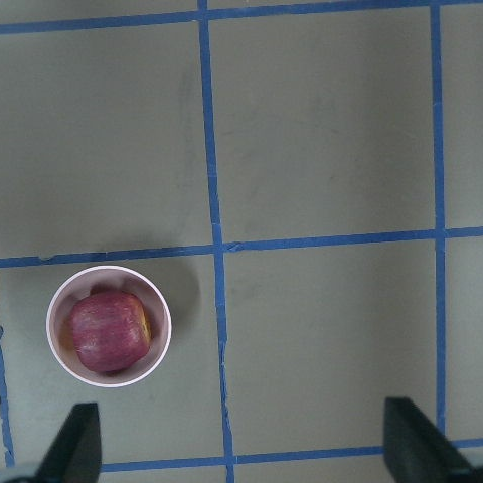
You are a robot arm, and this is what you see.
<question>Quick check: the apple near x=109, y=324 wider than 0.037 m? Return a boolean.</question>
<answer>true</answer>
